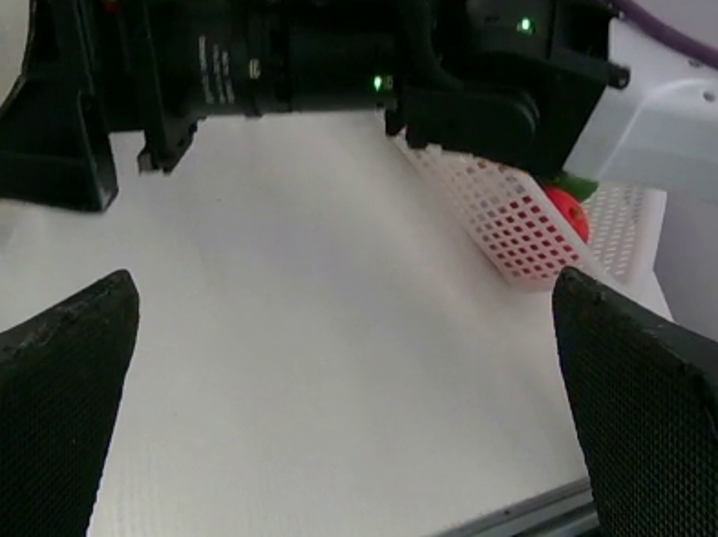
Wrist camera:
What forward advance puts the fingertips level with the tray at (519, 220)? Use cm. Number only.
26.5
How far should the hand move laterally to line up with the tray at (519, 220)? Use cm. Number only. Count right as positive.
13.6
